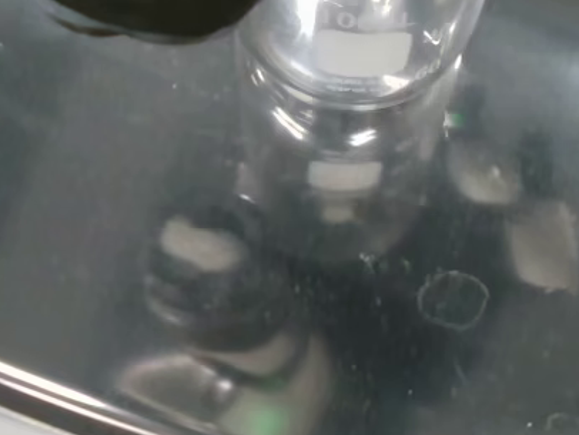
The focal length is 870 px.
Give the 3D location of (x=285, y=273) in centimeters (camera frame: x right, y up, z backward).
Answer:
(-0.1, -1.0, -16.3)

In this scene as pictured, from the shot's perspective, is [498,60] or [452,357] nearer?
[452,357]

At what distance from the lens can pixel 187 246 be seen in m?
0.165

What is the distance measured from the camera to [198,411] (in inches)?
6.05

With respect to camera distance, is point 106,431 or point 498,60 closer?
point 106,431

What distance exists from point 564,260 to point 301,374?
0.054 m

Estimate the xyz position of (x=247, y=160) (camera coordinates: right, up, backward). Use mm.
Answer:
(-8, 11, -171)

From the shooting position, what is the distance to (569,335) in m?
0.158

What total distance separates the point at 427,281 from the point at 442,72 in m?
0.045

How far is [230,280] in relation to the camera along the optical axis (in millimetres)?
163

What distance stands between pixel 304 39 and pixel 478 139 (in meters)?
0.040

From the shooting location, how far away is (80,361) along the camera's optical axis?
0.513 feet

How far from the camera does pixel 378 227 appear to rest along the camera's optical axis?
16.6cm

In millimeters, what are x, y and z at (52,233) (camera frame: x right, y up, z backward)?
(-44, -3, -166)

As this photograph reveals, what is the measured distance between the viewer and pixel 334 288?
0.162 m

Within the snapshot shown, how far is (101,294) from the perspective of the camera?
6.36 inches

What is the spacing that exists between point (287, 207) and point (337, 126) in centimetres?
1.9

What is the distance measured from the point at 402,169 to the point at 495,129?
0.021 m

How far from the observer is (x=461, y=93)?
0.578 ft

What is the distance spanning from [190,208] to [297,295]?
0.088ft

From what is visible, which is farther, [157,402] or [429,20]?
[429,20]
